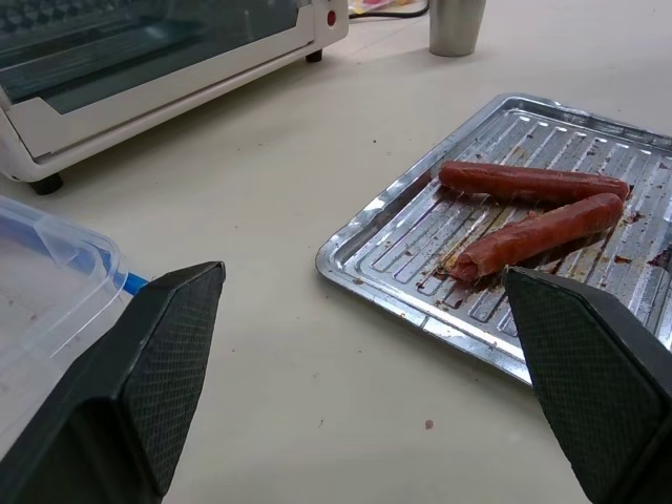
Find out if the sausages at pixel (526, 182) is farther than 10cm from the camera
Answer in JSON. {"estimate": true}
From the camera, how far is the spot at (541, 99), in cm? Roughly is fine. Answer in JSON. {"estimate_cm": 31}
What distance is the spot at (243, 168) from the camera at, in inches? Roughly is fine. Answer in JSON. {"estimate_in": 11}
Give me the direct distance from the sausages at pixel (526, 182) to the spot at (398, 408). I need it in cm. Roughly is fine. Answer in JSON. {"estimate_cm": 15}
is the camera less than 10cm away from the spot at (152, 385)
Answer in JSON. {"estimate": true}
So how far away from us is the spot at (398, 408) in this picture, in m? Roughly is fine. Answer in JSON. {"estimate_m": 0.15}
